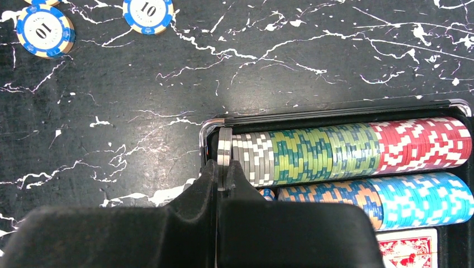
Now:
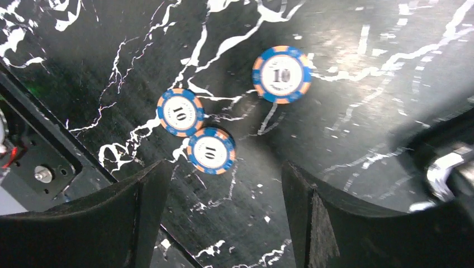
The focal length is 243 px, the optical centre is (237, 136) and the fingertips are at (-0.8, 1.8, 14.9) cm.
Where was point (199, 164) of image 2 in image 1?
[23, 34]
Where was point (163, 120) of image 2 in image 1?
out of view
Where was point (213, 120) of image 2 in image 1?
[69, 9]
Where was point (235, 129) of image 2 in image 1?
[84, 29]
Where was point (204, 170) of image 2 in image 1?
[24, 43]
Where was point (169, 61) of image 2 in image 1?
out of view
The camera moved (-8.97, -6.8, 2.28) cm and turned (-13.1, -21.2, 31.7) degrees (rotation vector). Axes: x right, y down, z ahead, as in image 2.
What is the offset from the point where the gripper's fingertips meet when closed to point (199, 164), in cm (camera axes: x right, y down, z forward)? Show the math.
In image 1: (23, 34)
Lens distortion: small
With the camera's turn undone = (23, 34) rotated by (13.1, 21.2, -31.7) degrees = (108, 87)
Shift in x = 108 - 199 = -91 px
Pixels from centre = 108 - 237 = -129 px
Depth = (focal length * move right - pixels from centre * move ahead) / shift = (243 * (-8.97) - (-129) * 2.28) / (-91) = (-2179.71 - (-294.12)) / (-91) = -1885.59 / (-91) = 20.7 cm
Right of the camera = (x - centre x) * depth / focal length = (199 - 237) * 20.7 / 243 = -3.2 cm
Down from the camera = (y - centre y) * depth / focal length = (164 - 136) * 20.7 / 243 = 2.4 cm
From the fingertips = (right, down, depth) - fingertips = (-3.2, 2.4, 20.7) - (-0.8, 1.8, 14.9) = (-2.4, 0.6, 5.8) cm
If I closed now, would that point be between the fingertips? no
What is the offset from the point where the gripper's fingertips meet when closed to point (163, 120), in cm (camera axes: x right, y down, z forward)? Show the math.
In image 1: out of view, so can't triangulate
Estimated depth ≈ 20.2 cm
Right of the camera = (x - centre x) * depth / focal length = (163 - 237) * 20.2 / 243 = -6.2 cm
Down from the camera = (y - centre y) * depth / focal length = (120 - 136) * 20.2 / 243 = -1.3 cm
From the fingertips = (right, down, depth) - fingertips = (-6.2, -1.3, 20.2) - (-0.8, 1.8, 14.9) = (-5.4, -3.1, 5.3) cm
If I closed now, would that point be between the fingertips? no
